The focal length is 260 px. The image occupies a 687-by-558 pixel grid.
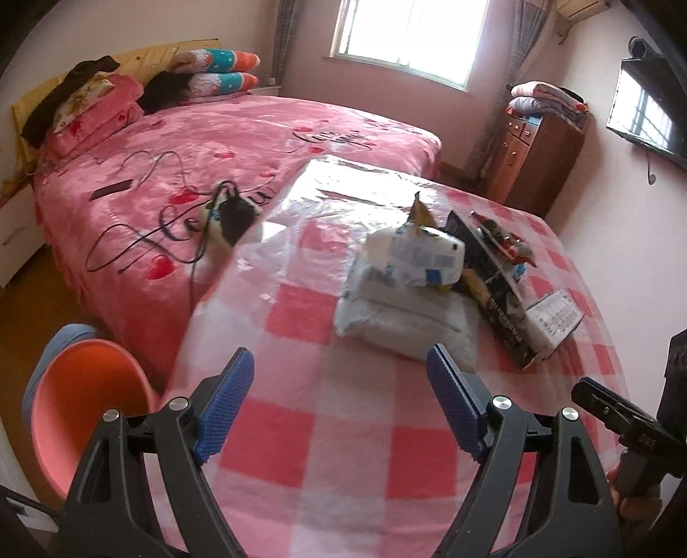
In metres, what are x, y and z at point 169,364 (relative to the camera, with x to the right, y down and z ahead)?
(-0.224, 0.111, 0.282)

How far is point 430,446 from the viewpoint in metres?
0.157

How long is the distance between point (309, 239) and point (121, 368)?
0.300 meters

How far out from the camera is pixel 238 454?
0.133 m

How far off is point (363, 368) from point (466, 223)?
0.196 meters

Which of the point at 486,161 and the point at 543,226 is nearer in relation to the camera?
the point at 543,226

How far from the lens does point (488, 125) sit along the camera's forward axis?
1.839 meters

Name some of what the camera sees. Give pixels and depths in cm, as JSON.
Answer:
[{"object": "checked table", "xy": [344, 434], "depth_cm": 15.8}]

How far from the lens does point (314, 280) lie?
0.830ft

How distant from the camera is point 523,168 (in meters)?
1.153

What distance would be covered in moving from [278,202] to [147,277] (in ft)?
0.750

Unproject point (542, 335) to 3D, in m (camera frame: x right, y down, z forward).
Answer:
(0.205, 0.056, 0.204)

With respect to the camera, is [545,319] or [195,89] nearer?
[545,319]

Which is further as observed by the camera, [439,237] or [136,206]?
[136,206]

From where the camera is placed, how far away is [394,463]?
0.146 m

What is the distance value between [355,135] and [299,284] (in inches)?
36.22

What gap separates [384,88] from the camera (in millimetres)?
2052

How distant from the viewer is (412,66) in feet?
6.161
